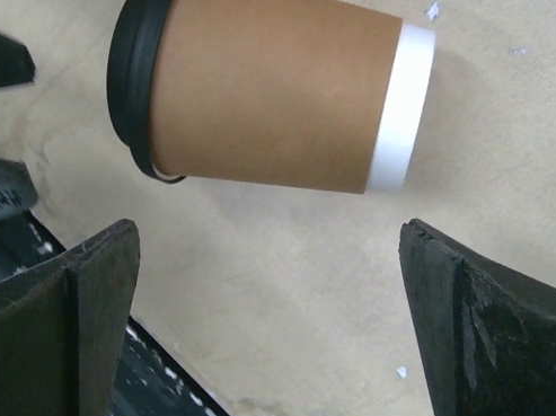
Supposing the image were spun a quarter turn four times, would the brown cup lie to the right or left of the round black plastic lid?
[A] right
[B] left
=> A
If the round black plastic lid and the brown cup traded places, would the round black plastic lid end up to the right or left of the brown cup?
[A] left
[B] right
=> B
A graduated filter darkens the photo progressively toward its top edge. Which of the brown cup or the round black plastic lid gets darkened more?
[A] the brown cup
[B] the round black plastic lid
=> B
If the photo were read like a map with north at the top, which of the brown cup or the round black plastic lid would be further north?
[A] the round black plastic lid
[B] the brown cup
=> A
